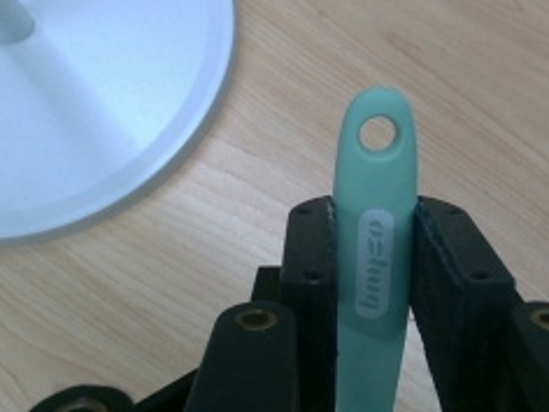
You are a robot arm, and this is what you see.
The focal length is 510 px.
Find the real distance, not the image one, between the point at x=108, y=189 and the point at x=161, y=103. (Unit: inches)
Roughly 1.8 inches.

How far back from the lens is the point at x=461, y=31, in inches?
Roughly 10.0 inches.

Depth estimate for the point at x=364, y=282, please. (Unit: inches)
Roughly 4.0 inches.

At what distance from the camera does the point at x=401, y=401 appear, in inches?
Roughly 8.1 inches.

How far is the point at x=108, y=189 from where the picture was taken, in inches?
Roughly 9.1 inches.

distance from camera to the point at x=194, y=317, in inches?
Roughly 8.8 inches.

